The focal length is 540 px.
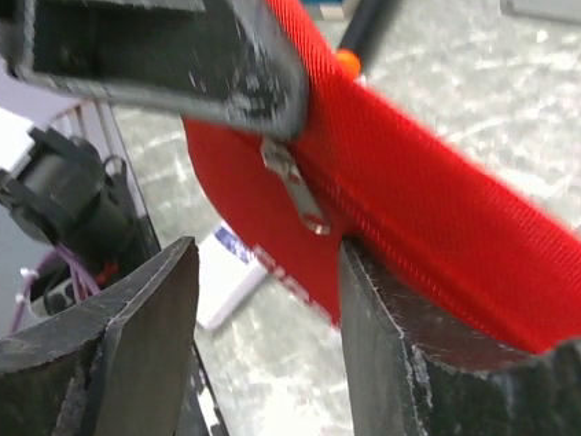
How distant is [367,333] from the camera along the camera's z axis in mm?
100

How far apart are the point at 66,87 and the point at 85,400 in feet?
0.294

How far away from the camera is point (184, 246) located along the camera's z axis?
0.443ft

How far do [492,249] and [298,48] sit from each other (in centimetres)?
5.8

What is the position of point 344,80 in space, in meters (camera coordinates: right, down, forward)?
(0.010, -0.027, 0.104)

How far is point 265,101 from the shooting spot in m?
0.108

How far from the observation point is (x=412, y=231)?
120 mm

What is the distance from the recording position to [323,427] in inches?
15.37

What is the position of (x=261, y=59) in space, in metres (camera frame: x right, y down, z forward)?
(-0.006, -0.032, 0.106)

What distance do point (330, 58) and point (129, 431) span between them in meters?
0.076

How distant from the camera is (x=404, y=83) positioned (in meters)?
0.556

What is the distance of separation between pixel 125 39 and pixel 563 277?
0.383ft

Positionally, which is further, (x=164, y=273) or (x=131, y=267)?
(x=131, y=267)

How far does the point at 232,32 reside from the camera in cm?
11.1

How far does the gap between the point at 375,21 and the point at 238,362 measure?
0.395m

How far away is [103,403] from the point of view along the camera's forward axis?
77mm

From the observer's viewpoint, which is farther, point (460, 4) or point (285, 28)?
point (460, 4)

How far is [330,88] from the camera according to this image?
0.347 ft

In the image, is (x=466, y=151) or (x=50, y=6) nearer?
(x=50, y=6)

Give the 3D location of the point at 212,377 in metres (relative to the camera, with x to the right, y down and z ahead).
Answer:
(-0.063, 0.128, 0.445)

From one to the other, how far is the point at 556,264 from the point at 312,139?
0.056 meters

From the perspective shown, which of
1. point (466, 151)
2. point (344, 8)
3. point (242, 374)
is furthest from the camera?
point (344, 8)

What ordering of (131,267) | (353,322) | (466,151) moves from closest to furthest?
(353,322), (466,151), (131,267)
